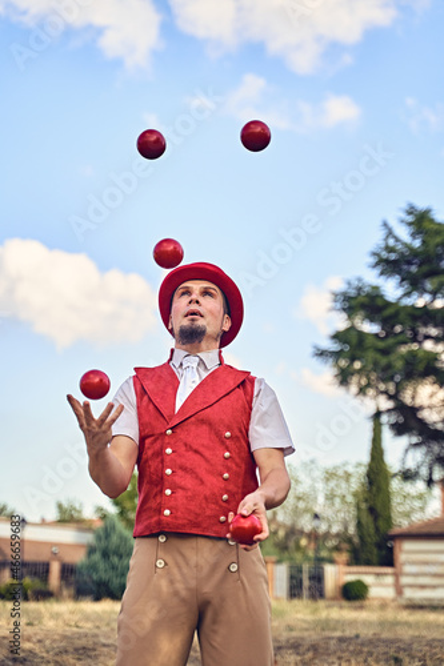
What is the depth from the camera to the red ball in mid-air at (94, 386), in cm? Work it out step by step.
Opposite edges: (79, 385), (110, 385)
Physical size across the line of sight ≈ 12.3 cm
Size in pixels = 110 − 79 = 31 px
Focal length ≈ 770 px
Depth = focal length × physical size ÷ size in pixels = 770 × 12.3 ÷ 31 = 305.5 cm
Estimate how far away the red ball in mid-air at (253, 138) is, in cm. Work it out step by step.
Opposite edges: (255, 120), (255, 152)
Physical size across the line of sight ≈ 17.9 cm
Size in pixels = 152 − 120 = 32 px
Depth = focal length × physical size ÷ size in pixels = 770 × 17.9 ÷ 32 = 430.7 cm
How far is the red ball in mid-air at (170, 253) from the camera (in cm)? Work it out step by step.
Opposite edges: (168, 238), (168, 269)
Physical size across the line of sight ≈ 16.4 cm
Size in pixels = 269 − 238 = 31 px
Depth = focal length × physical size ÷ size in pixels = 770 × 16.4 ÷ 31 = 407.4 cm
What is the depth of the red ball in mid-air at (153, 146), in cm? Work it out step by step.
Opposite edges: (151, 128), (151, 160)
Physical size across the line of sight ≈ 17.5 cm
Size in pixels = 160 − 128 = 32 px
Depth = focal length × physical size ÷ size in pixels = 770 × 17.5 ÷ 32 = 421.1 cm
